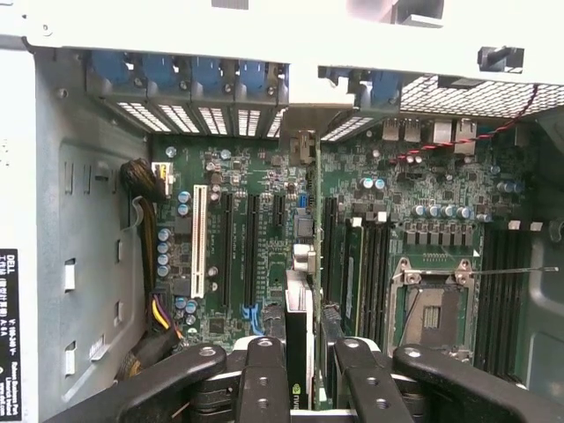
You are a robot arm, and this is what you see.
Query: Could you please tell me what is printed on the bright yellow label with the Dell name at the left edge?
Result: The Dell label is actually black with white text.
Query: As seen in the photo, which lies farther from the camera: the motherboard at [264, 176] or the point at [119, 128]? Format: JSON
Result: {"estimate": "motherboard at [264, 176]"}
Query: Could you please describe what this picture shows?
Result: The picture shows the inside of an open Dell computer case, with a green motherboard and a dark gripper holding a card upright over it.
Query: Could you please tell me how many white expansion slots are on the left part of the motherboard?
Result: There is one white expansion slot.
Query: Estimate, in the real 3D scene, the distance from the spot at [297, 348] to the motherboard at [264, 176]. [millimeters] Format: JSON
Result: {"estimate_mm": 167}
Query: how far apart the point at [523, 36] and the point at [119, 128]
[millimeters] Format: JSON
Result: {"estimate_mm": 351}
